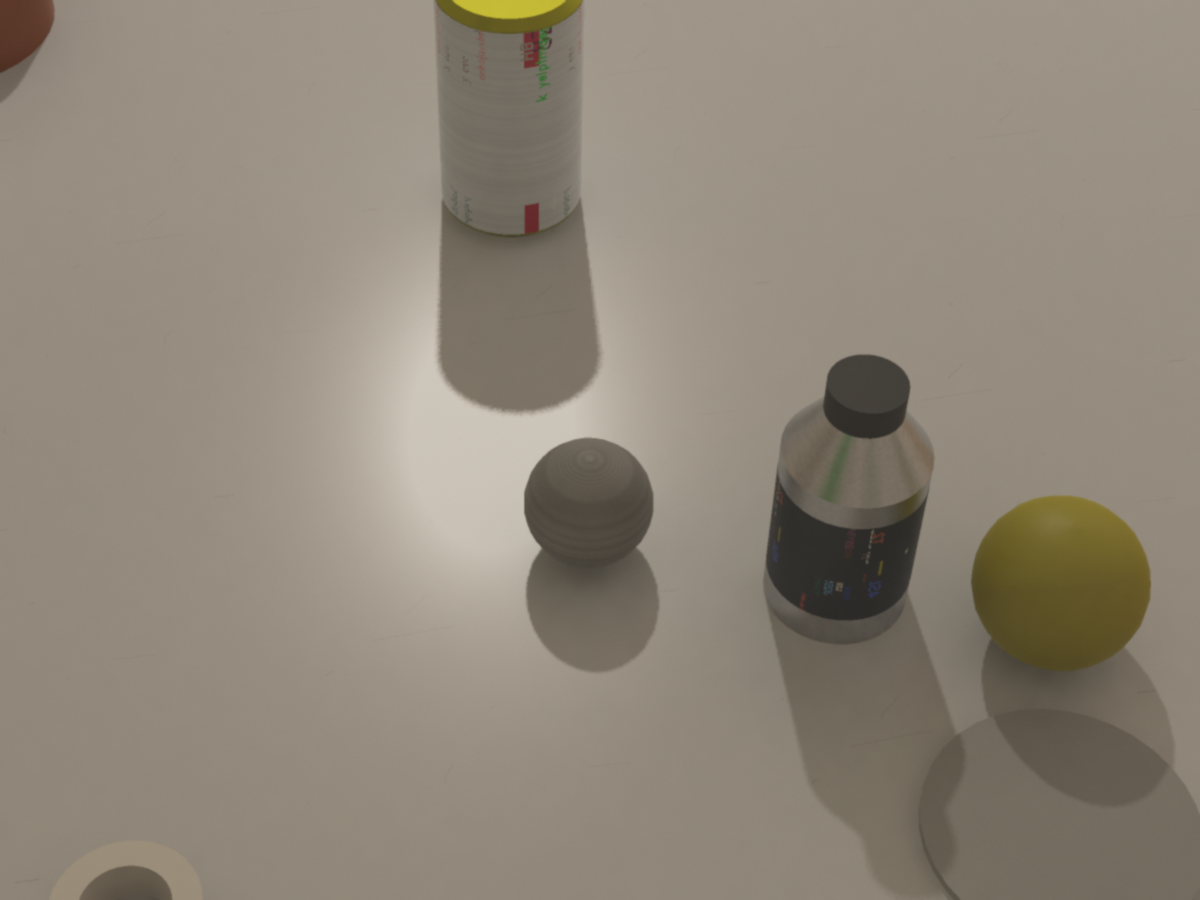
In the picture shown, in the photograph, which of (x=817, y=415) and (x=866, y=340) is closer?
(x=817, y=415)

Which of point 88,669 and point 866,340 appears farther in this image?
point 866,340

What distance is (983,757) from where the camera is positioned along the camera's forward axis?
767 mm

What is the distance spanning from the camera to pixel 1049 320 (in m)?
0.935

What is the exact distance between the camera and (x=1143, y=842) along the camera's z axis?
0.743m

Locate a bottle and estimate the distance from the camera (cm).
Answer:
(848, 506), 74.8 cm

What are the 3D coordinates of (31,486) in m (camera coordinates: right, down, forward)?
(-0.234, 0.015, 0.853)

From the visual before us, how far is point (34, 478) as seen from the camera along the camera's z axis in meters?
0.856

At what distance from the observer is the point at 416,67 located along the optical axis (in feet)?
3.455

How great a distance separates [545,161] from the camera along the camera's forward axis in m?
0.933

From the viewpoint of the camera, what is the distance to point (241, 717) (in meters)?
0.776

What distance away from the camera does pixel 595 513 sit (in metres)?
0.794

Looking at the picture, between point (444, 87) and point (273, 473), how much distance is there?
0.192m

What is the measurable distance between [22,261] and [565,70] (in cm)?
26.5

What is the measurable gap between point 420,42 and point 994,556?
45.5 cm

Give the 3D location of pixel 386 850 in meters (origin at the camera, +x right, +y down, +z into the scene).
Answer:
(-0.076, 0.143, 0.738)

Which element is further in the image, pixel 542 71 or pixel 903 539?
pixel 542 71

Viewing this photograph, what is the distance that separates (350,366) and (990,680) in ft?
1.009
